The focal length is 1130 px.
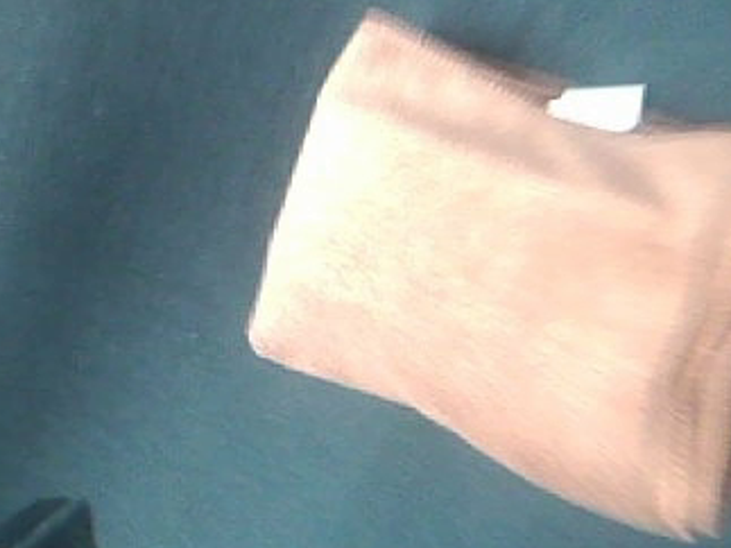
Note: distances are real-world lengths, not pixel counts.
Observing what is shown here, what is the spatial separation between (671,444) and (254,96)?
215mm

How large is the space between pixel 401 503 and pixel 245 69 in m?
0.177

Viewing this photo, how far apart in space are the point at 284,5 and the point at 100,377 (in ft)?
0.528

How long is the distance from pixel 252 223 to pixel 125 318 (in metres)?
0.066

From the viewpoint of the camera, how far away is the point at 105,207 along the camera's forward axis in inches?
18.35

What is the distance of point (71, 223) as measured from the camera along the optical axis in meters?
0.473

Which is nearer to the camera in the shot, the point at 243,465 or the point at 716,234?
the point at 716,234

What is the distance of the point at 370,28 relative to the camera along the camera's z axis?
0.372m

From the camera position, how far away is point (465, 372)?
0.347 metres

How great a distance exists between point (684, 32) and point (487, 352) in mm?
125

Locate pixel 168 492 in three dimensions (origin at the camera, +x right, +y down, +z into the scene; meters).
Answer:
(-0.073, 0.082, 0.433)

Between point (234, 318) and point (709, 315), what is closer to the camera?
point (709, 315)

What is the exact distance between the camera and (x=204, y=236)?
0.442 metres

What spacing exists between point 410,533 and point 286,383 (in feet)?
0.236

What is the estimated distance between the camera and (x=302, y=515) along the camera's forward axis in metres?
0.406

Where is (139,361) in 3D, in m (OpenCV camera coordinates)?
(-0.087, 0.034, 0.448)

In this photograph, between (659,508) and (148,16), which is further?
(148,16)

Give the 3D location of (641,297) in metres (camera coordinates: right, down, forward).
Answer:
(0.079, 0.007, 0.318)

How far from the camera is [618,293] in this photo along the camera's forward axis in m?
0.322

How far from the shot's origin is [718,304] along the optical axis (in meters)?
0.310

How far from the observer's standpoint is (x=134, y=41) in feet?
1.546
